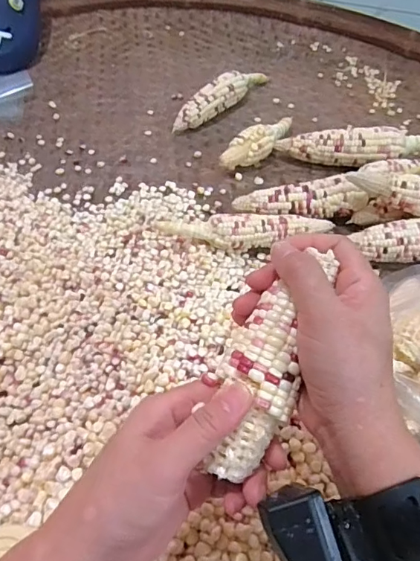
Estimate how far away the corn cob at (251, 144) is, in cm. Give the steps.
Opposite edges: (221, 166), (291, 117)
Physical span ≈ 13.1 cm
Span in pixels = √((291 - 221)² + (166 - 117)²) = 85 px
Focal length ≈ 460 px
Distance from the camera = focal length × physical span / span in pixels = 460 × 13.1 / 85 = 70.9 cm
